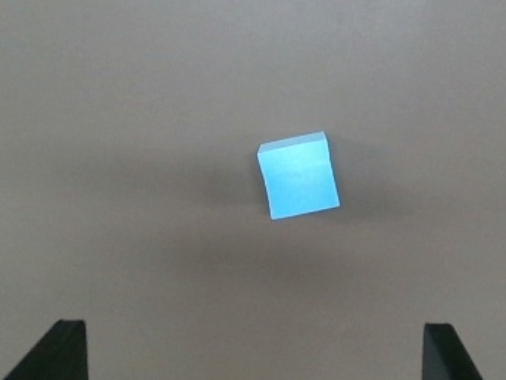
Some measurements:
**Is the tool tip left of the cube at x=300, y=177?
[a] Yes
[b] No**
a

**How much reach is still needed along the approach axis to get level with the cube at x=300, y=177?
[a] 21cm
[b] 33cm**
b

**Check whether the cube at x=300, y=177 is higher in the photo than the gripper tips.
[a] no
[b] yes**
b

